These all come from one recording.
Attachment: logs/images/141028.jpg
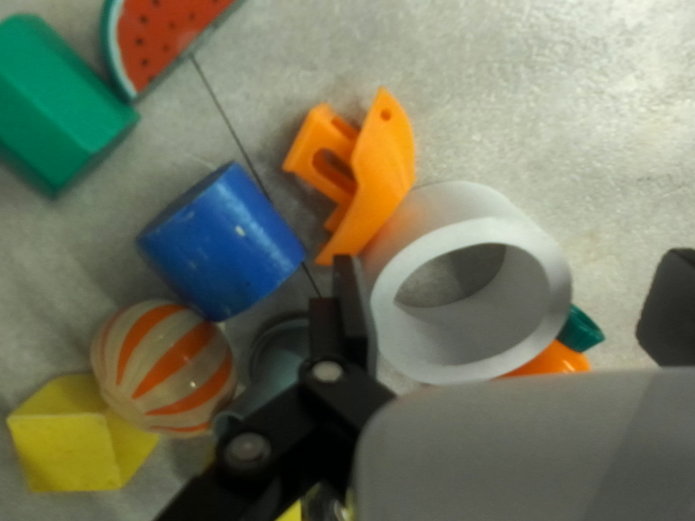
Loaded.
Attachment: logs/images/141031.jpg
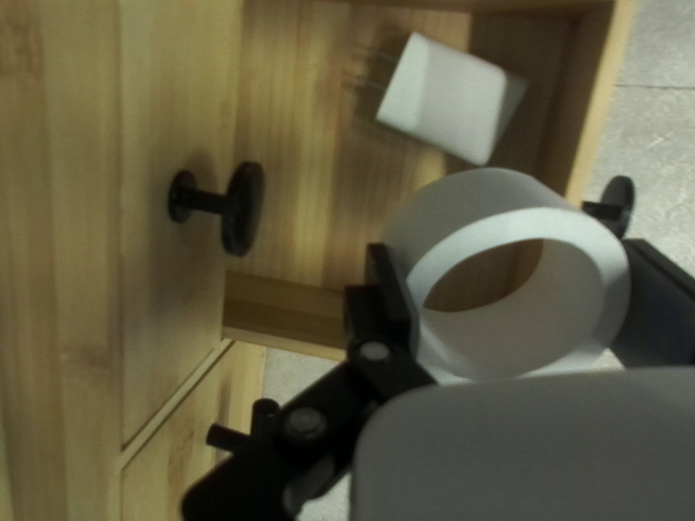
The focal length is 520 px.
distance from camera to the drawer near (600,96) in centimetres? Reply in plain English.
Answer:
Its depth is about 17.8 centimetres.
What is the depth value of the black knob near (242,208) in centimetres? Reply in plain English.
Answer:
Roughly 15.5 centimetres from the viewpoint.
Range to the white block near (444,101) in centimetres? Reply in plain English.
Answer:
I'd say 22.1 centimetres.
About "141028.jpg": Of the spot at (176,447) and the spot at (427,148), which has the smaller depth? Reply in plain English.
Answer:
The spot at (427,148) sits closer.
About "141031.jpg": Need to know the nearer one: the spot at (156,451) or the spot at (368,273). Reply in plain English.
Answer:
Pretty sure it's the spot at (368,273).
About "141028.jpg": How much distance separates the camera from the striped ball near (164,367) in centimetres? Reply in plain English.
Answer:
Somewhere near 16.3 centimetres.
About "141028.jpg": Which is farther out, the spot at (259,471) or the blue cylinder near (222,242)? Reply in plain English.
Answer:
Looks like the blue cylinder near (222,242).
